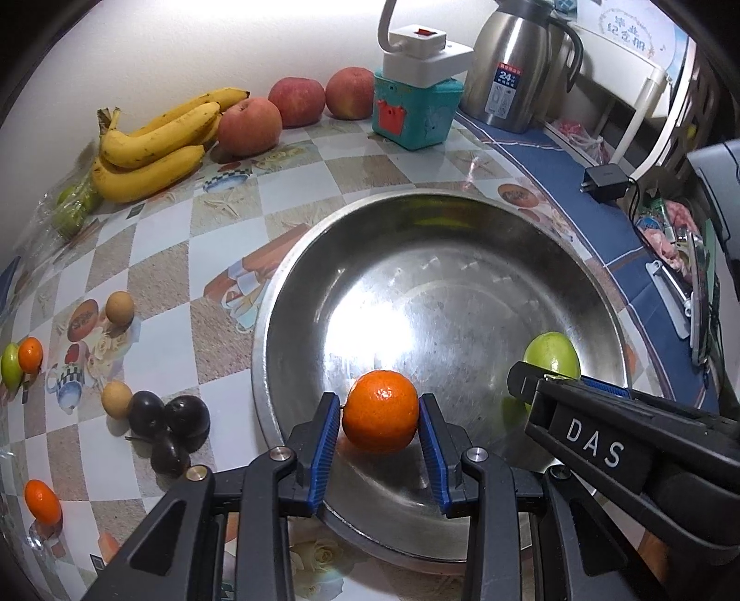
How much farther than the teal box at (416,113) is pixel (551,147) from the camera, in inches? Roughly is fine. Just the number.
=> 5
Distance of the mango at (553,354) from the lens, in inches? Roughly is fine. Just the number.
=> 5
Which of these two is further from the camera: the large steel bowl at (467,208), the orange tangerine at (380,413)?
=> large steel bowl
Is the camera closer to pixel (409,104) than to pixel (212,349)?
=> No
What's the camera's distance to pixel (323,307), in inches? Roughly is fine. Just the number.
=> 7
